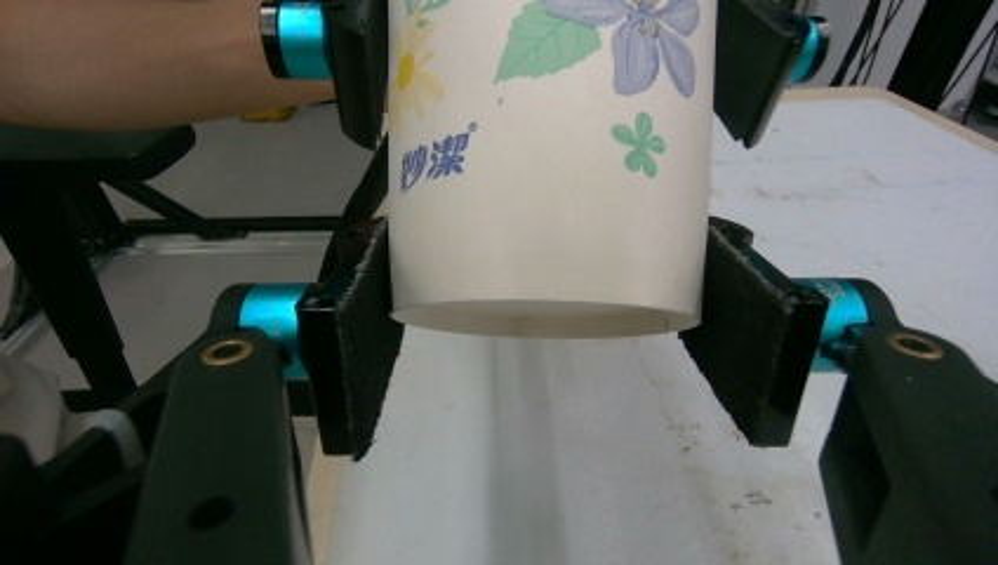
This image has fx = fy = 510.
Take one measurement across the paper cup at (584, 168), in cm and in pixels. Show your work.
Actual span ≈ 5.4 cm
Edge pixels: (389, 168), (709, 168)
Apparent span = 709 - 389 = 320 px
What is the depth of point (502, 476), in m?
0.206
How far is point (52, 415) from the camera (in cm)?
37.3
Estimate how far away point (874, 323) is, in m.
0.077
